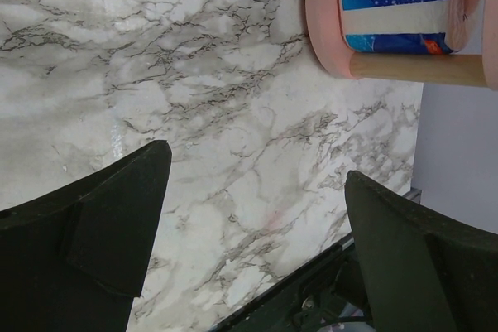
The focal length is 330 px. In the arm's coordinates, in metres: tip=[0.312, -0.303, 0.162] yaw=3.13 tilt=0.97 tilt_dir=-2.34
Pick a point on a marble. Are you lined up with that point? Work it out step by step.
Marble: at (141, 38)
Spot straight below the gripper: (125, 131)
Error right in the image: about 0.017 m
Error up in the image: about 0.070 m
Image right, in the arm's axes = (cos(yaw), sin(yaw)) = (cos(3.13), sin(3.13)) = (-1.000, 0.012)
Image up, in the arm's axes = (-sin(yaw), cos(yaw)) = (-0.012, -1.000)
Move = error right * image right + error up * image up = 0.017 * (-1.000, 0.012) + 0.070 * (-0.012, -1.000) = (-0.018, -0.070) m
New position = tip + move = (0.312, -0.303) + (-0.018, -0.070) = (0.294, -0.373) m
Length of the move = sqrt((-0.018)^2 + (-0.070)^2) = 0.072 m
Lined up (within 0.02 m)? 0.072 >= 0.02, so no
